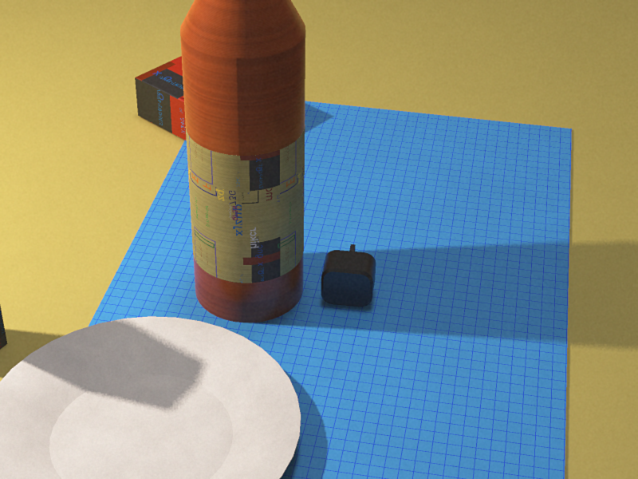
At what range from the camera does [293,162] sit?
2.876ft

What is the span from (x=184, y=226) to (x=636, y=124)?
18.69 inches

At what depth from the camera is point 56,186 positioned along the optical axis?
43.18 inches

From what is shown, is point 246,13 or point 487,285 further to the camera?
point 487,285

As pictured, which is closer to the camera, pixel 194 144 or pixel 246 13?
pixel 246 13

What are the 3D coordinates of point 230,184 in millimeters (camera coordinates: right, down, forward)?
(-64, -40, 866)

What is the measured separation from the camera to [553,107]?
1228 millimetres

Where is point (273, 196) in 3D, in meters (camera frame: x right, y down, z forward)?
(-0.034, -0.031, 0.878)

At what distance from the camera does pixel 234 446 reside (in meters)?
0.828

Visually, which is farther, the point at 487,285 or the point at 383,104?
the point at 383,104

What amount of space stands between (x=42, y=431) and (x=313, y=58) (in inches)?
23.79

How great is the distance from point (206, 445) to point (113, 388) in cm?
9.2

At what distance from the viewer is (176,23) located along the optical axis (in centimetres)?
136.9

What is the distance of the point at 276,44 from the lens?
81.1 cm

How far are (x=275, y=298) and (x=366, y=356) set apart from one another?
0.085m

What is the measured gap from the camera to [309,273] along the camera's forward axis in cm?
99.5

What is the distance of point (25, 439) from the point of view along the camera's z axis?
0.824 meters
